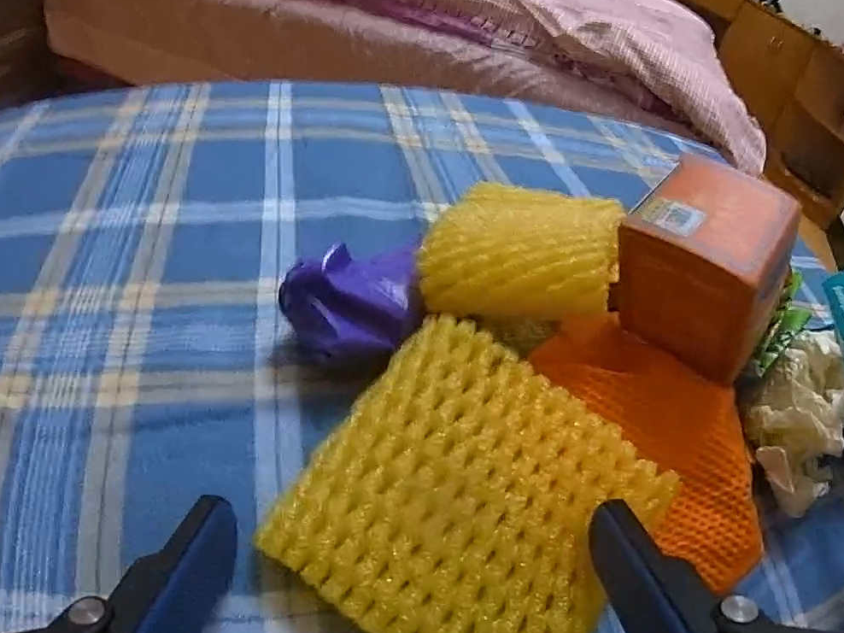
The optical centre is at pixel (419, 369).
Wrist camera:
Tell me the coordinates of the white tissue in the camera's frame of reference, where the axes are x right, y down, z forward, in inches. -> (4.9, 0.6, 5.4)
